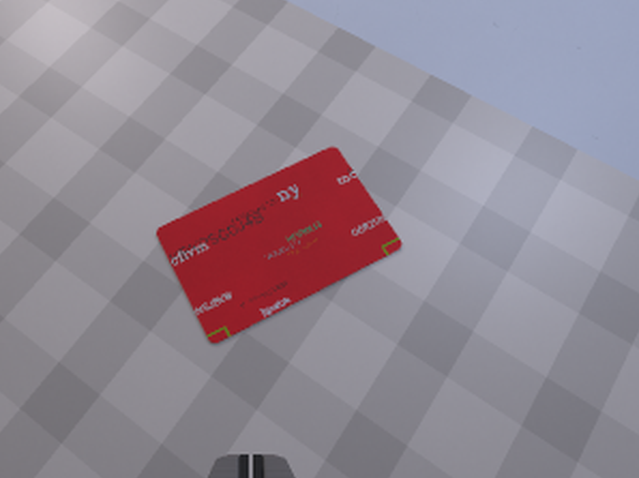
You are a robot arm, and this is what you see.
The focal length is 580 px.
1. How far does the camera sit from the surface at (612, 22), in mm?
293 mm
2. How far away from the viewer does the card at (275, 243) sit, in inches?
9 in
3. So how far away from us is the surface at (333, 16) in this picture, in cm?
28 cm
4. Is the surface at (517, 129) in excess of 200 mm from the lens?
yes
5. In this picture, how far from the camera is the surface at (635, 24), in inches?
12 in
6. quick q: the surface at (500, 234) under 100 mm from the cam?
no
